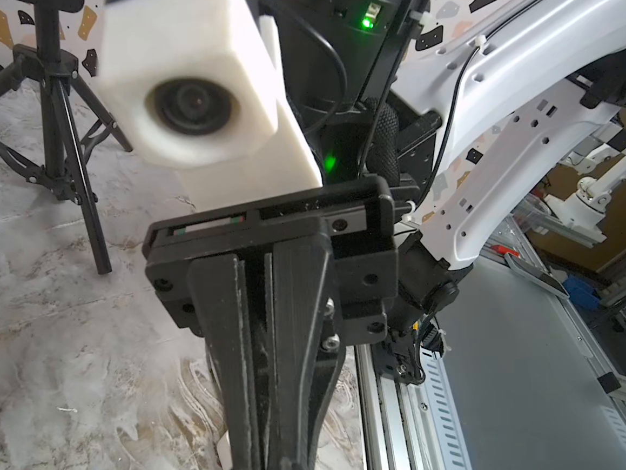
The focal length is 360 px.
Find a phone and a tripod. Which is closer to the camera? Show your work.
Phone: pixel (527, 270), depth: about 85.5 cm
Tripod: pixel (48, 65), depth: about 37.8 cm
Depths: 37.8 < 85.5
Answer: tripod
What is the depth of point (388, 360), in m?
0.494
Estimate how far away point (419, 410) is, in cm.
47.2
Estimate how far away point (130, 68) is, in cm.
7.1
